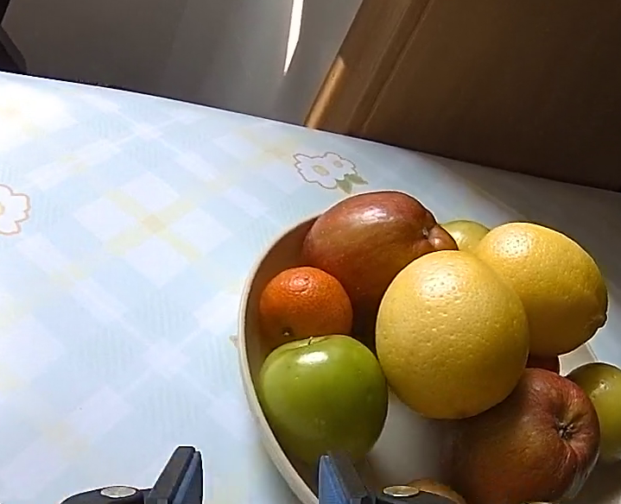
**Where along the depth axis is the green apple seen at (326,396), counting from the camera? Tell me briefly.**
Depth: 223 mm.

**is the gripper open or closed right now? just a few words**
it's open

**How far is the plate seen at (417,449) located from the green apple seen at (326,396)? Tell me briefly.**
Just about 67 mm.

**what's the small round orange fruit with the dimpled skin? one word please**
mandarin

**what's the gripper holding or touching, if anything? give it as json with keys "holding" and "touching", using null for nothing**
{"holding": null, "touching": null}

